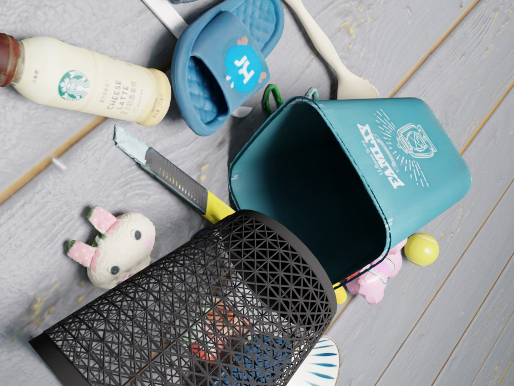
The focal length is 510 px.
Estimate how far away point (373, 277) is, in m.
0.831
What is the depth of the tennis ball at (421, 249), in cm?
101.2
